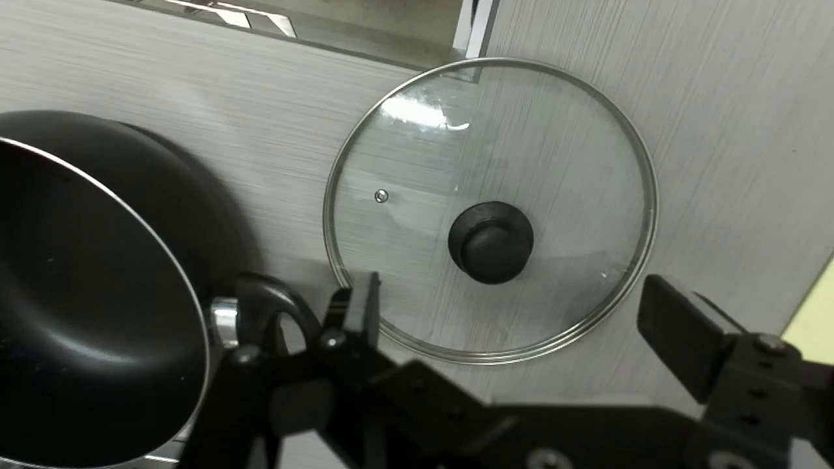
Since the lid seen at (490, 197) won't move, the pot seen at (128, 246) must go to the right in the image to meet it.
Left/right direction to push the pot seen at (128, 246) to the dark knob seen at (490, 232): right.
